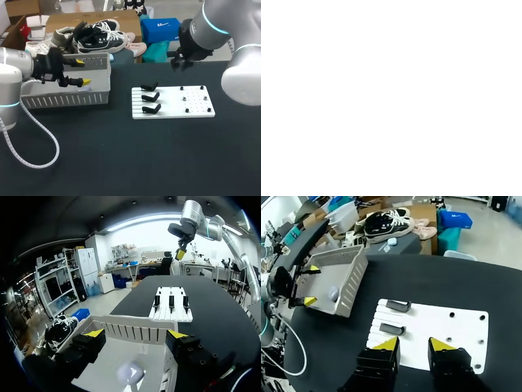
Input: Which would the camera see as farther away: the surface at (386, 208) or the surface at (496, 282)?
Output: surface at (386, 208)
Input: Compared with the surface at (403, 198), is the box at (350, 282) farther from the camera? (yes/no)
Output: no
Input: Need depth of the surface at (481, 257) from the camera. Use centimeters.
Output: 113.8
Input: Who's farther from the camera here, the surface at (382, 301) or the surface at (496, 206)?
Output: surface at (496, 206)
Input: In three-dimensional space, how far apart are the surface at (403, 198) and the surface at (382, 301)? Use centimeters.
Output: 323.3
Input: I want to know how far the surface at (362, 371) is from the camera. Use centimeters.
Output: 7.3
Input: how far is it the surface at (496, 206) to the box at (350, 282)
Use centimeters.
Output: 308.8
